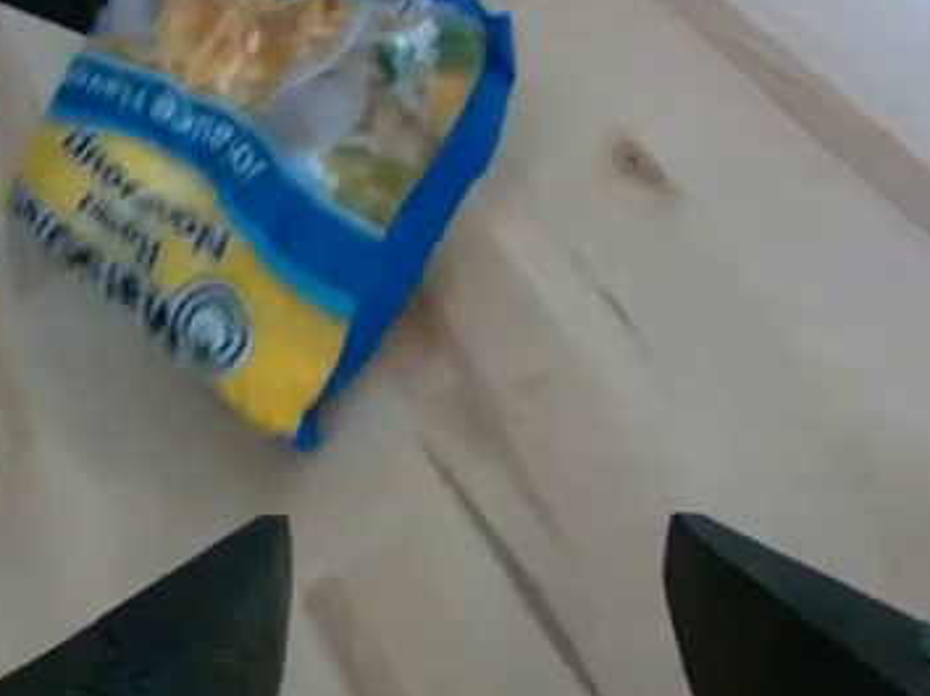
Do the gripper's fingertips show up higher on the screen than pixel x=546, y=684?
yes
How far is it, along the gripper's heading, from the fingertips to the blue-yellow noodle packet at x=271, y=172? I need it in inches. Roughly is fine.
~4 inches
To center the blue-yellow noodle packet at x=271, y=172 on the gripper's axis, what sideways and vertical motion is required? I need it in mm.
44 millimeters left, 39 millimeters up
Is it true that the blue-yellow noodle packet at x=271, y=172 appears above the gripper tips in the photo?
yes
